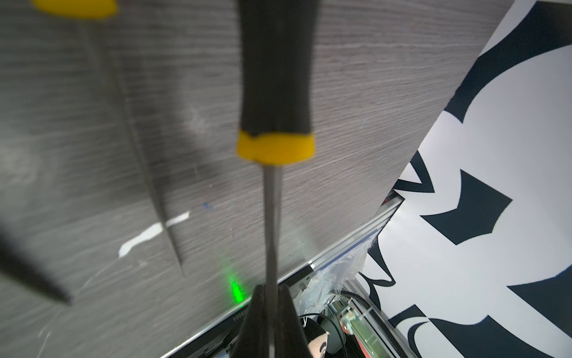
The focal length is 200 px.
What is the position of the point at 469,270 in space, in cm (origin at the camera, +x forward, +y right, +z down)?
(33.5, 32.6, 14.0)

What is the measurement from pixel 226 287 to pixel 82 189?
137 mm

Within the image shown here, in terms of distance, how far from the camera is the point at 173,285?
0.13m

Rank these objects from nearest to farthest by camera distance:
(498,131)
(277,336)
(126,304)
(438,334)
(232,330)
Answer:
(277,336), (126,304), (232,330), (498,131), (438,334)

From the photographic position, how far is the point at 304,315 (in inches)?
13.40

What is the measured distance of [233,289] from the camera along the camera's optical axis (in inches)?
7.23

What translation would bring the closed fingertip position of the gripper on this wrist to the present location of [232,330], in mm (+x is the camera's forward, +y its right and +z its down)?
(123, -48, 101)

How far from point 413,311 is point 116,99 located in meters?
0.61

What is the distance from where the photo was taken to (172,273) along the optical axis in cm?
11.8

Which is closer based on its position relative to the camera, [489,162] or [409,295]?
[489,162]

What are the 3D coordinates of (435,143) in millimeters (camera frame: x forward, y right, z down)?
(321, 258, -56)

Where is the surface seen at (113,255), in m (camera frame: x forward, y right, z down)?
(0.087, -0.071, 0.030)

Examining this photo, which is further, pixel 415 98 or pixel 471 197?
pixel 471 197

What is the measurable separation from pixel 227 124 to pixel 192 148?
0.052ft

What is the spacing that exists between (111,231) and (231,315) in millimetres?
186

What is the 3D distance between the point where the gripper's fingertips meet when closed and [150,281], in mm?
73

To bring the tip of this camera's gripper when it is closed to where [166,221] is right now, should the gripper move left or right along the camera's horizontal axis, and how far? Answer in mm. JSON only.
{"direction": "left", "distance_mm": 51}

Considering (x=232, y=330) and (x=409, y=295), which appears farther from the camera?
(x=409, y=295)

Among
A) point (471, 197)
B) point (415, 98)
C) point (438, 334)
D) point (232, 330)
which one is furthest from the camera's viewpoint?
point (438, 334)

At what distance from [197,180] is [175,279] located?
73mm

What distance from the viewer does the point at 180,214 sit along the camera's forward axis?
9.5 cm

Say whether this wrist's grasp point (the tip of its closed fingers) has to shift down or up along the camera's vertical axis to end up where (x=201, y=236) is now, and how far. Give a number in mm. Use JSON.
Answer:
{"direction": "up", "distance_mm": 21}

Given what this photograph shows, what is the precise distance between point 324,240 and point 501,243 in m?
0.27

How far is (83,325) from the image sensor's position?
0.10 m

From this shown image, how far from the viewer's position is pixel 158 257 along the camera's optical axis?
0.10m

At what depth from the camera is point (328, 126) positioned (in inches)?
4.56

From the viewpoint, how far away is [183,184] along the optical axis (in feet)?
0.28
